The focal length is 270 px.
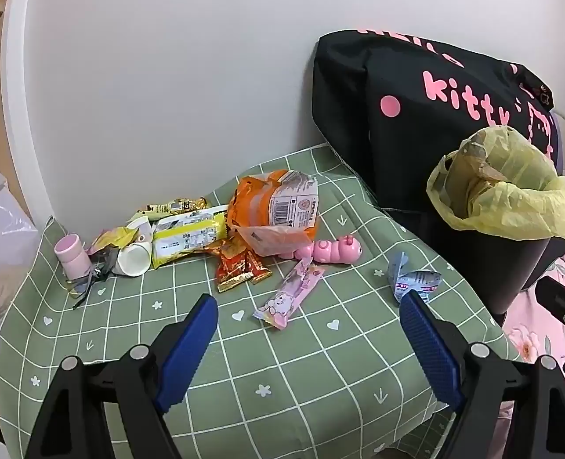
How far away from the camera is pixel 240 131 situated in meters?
0.44

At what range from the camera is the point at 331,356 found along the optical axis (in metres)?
0.24

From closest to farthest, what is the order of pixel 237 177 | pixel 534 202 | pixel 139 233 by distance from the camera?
pixel 534 202
pixel 139 233
pixel 237 177

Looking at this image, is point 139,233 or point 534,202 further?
point 139,233

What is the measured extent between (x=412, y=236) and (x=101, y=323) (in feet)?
1.51

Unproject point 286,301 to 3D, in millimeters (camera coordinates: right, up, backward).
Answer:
(4, -78, -287)

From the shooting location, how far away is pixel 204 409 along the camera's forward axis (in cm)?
19.7

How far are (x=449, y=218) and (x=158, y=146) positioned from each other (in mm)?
465

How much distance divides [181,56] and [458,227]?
0.48 m

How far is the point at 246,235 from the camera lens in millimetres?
326

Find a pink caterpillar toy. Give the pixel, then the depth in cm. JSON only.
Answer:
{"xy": [337, 251], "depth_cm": 34.9}

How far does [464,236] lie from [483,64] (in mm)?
520

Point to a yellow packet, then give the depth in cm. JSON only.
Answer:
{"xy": [187, 240], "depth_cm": 37.7}

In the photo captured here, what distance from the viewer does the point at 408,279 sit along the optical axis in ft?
1.01

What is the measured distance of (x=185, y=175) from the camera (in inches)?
17.57

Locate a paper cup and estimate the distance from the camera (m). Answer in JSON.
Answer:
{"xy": [135, 260], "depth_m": 0.346}

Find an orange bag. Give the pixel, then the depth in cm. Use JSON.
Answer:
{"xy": [273, 211], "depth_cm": 35.2}

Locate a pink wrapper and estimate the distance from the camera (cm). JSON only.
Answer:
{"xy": [288, 299], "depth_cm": 28.9}

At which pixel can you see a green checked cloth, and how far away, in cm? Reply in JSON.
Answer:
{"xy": [266, 370], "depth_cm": 23.6}

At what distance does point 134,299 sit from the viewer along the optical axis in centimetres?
31.7

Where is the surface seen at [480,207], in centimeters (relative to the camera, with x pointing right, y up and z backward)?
(24.4, 2.8, -26.8)

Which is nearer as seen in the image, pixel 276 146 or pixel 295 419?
pixel 295 419

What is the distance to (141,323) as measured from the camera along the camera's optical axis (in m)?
0.28
